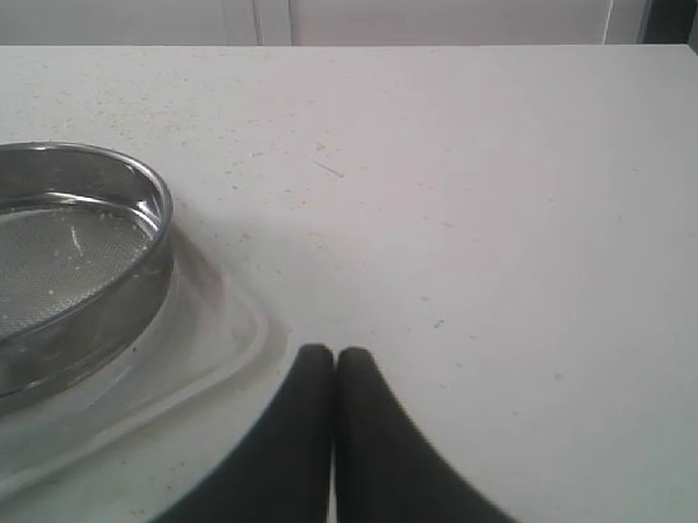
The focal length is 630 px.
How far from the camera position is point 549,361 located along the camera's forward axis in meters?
0.340

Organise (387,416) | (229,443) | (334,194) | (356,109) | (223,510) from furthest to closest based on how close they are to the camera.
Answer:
(356,109)
(334,194)
(229,443)
(387,416)
(223,510)

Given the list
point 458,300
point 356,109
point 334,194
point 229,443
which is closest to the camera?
point 229,443

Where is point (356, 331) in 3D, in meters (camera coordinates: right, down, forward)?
(0.004, 0.040, 0.362)

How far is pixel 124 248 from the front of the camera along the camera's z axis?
41.4 cm

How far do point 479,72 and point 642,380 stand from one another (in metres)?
0.400

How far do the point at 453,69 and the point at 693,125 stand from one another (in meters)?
0.228

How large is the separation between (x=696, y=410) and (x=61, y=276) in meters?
0.352

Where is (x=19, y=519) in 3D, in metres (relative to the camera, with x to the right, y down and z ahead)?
(-0.144, 0.112, 0.281)

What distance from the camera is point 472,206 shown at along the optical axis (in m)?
0.453

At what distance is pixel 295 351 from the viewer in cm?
35.2

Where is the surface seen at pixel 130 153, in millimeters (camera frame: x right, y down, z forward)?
(-187, -92, 532)

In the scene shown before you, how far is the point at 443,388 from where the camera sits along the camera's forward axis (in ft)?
1.077

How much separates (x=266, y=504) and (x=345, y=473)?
0.025 metres

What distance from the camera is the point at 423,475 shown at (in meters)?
0.077

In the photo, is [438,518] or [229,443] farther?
[229,443]

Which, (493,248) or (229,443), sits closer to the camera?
(229,443)

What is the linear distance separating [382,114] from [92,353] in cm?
34.8

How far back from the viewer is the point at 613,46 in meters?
0.670

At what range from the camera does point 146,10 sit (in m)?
0.915

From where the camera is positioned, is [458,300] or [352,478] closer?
[352,478]

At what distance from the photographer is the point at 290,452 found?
81mm

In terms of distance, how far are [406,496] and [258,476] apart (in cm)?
1.7
